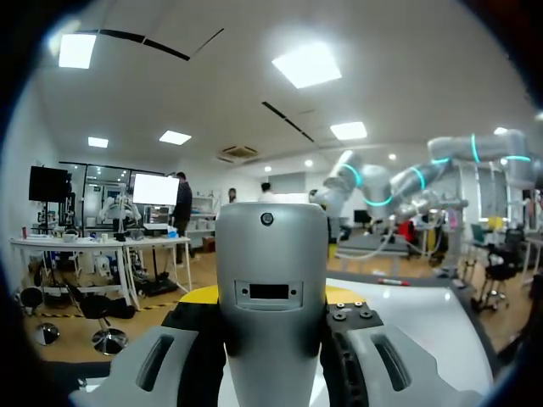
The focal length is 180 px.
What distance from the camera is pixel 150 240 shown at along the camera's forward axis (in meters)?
1.561

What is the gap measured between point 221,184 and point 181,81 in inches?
150.83

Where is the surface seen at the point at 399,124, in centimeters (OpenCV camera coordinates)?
(222.2, -154.9, 240.5)

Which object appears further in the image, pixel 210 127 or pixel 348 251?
pixel 210 127

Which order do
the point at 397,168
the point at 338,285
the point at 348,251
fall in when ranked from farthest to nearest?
the point at 397,168, the point at 348,251, the point at 338,285

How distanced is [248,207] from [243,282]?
0.031 metres

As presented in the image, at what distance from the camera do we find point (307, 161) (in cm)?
489.4

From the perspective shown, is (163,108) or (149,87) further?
(163,108)

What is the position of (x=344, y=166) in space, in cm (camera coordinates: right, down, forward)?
(22.1, -14.1, 54.3)

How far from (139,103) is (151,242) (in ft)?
6.963

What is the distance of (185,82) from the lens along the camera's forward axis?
5.384ft

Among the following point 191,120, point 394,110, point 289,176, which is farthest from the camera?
point 289,176

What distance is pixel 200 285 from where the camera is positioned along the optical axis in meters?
2.270

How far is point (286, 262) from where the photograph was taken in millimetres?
68

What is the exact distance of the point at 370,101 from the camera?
2001mm

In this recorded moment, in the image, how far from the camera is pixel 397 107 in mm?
1948

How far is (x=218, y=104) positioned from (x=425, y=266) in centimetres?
463.8

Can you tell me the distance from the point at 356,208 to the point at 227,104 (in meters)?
4.253

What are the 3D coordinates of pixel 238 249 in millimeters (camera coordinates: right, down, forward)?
(-15, 16, 71)

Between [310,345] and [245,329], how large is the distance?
0.032 m

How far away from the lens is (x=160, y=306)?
1.468 metres

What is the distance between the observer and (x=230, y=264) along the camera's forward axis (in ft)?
0.233

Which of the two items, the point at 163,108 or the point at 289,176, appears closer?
the point at 163,108
